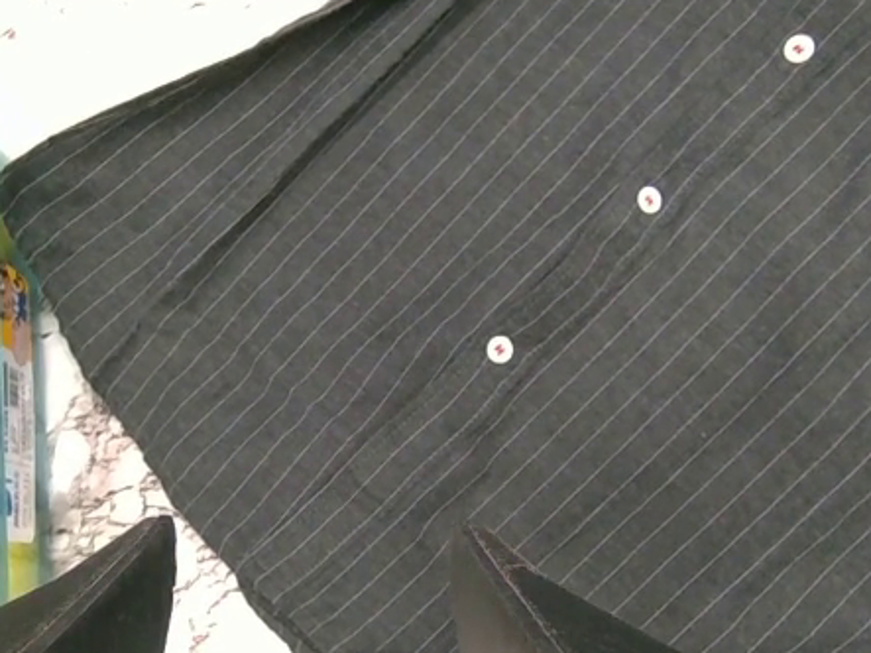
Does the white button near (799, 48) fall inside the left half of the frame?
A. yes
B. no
B
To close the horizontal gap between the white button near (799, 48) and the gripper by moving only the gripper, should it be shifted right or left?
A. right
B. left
A
